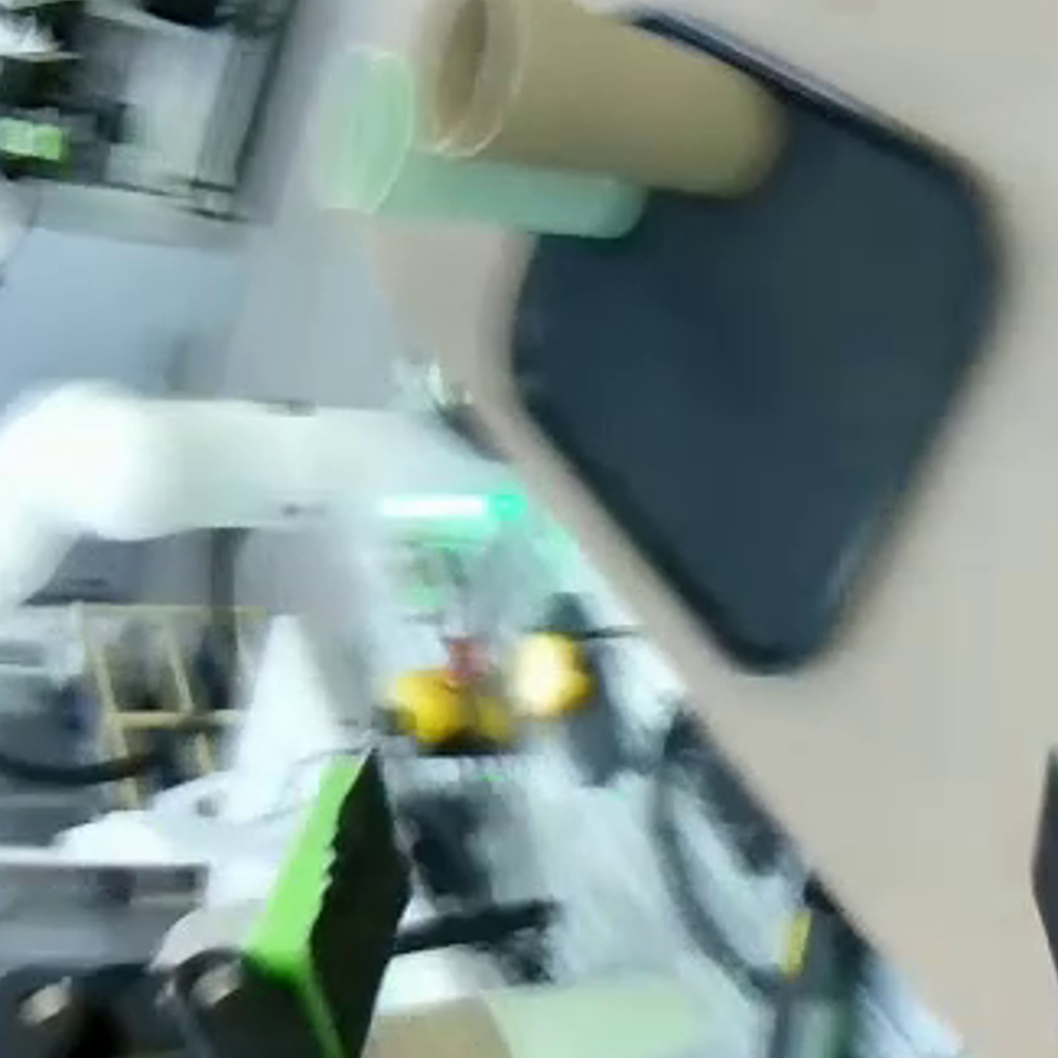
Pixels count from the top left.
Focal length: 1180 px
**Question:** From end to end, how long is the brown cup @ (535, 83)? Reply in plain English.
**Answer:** The length of the brown cup @ (535, 83) is about 180 mm.

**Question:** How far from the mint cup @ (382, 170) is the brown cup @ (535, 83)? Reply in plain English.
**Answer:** The distance separating the brown cup @ (535, 83) and the mint cup @ (382, 170) is roughly 127 mm.

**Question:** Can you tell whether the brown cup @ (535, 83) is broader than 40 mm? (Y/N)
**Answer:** Y

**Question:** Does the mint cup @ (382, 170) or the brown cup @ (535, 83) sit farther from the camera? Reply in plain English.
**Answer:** Ranking the mint cup @ (382, 170) and the brown cup @ (535, 83) by depth, the farther comes out as the mint cup.

